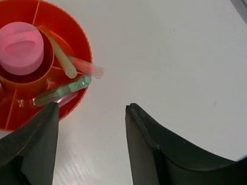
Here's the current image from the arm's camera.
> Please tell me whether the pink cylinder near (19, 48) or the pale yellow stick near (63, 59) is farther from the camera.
The pale yellow stick is the farther one.
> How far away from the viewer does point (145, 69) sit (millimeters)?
Roughly 419 mm from the viewpoint.
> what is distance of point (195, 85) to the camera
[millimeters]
The camera is 440 mm from point (195, 85).
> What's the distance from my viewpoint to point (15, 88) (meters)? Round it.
The camera is 0.26 m from point (15, 88).
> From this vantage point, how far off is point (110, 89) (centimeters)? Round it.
The camera is 40 cm from point (110, 89).
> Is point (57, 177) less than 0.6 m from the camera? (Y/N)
Y
